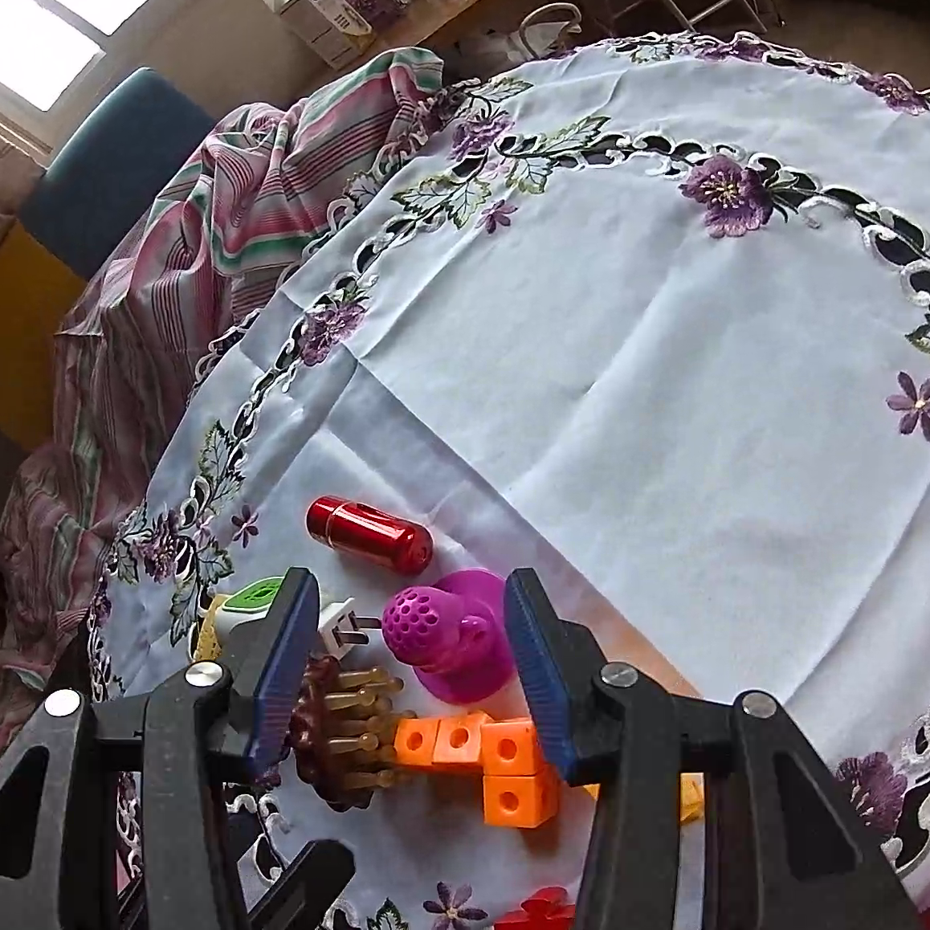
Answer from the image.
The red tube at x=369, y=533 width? 2.3 centimetres
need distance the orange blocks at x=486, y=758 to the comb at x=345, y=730 5.1 centimetres
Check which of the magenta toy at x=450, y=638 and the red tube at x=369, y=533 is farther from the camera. The red tube
